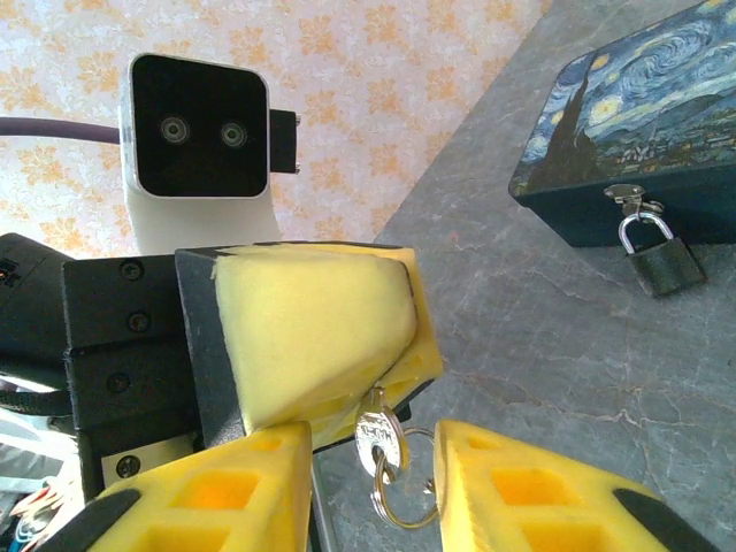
In this photo, of the key @ x=377, y=441 and the spot at x=528, y=68, the one closer to the camera is the key @ x=377, y=441.
In this photo, of the spot at x=283, y=217 and the spot at x=710, y=406, the one closer to the camera is the spot at x=710, y=406.
In this photo, of the spot at x=689, y=393 and the spot at x=422, y=115, the one closer to the camera is the spot at x=689, y=393.
In this photo, of the spot at x=372, y=79 and the spot at x=468, y=524, the one closer to the camera is the spot at x=468, y=524.
distance from the spot at x=422, y=115 to the key @ x=377, y=441 is roughly 666 mm
Measured in 3D, the distance from the spot at x=372, y=79 to the spot at x=689, y=393 is 569 mm.
